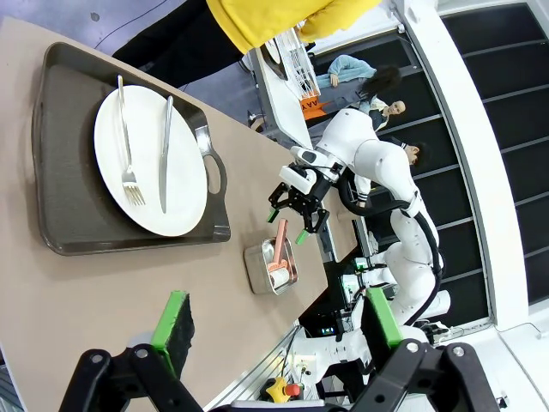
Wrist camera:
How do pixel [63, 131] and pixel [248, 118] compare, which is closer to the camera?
The closer one is pixel [63, 131].

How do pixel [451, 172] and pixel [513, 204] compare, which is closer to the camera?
The closer one is pixel [513, 204].

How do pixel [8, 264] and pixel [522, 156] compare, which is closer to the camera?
The closer one is pixel [8, 264].

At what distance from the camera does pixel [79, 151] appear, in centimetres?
Maybe 35cm.

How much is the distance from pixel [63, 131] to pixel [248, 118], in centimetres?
Just about 312cm.

